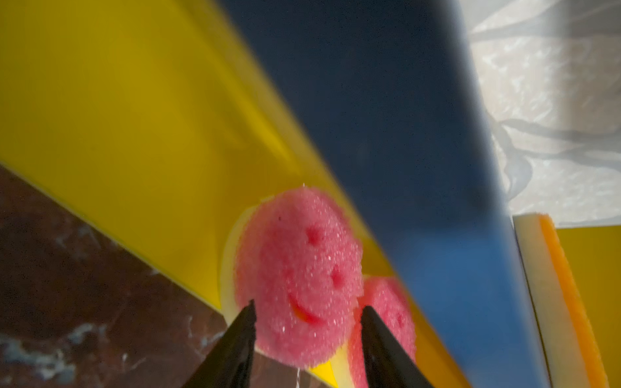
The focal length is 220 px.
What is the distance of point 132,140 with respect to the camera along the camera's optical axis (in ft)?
0.362

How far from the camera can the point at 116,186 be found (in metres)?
0.103

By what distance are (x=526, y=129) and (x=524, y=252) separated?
0.177 metres

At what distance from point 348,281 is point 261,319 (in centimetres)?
7.4

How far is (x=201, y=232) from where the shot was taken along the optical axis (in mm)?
127

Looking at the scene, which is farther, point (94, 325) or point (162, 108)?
point (162, 108)

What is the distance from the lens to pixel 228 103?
155mm

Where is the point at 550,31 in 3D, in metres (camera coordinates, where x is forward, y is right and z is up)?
(0.205, 0.220, 0.140)

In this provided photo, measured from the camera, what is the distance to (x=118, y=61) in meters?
0.111

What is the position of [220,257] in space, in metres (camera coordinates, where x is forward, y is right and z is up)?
(0.133, -0.055, -0.036)

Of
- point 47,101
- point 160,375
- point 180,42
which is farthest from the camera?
point 180,42

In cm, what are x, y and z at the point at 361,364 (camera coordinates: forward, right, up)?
(17.0, 3.9, -12.1)

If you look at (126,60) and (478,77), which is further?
(478,77)

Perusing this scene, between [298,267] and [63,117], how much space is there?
4.98 inches

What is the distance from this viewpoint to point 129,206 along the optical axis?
0.344 feet

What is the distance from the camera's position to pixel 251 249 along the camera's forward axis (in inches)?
4.44

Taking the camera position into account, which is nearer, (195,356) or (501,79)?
(195,356)

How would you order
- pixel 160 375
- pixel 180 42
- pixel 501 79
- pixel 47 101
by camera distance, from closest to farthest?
pixel 47 101
pixel 160 375
pixel 180 42
pixel 501 79

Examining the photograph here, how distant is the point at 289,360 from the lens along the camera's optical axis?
0.118 meters

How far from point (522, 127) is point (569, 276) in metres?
0.189

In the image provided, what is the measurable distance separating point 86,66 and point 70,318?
10.5 centimetres

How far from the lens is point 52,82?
93 mm
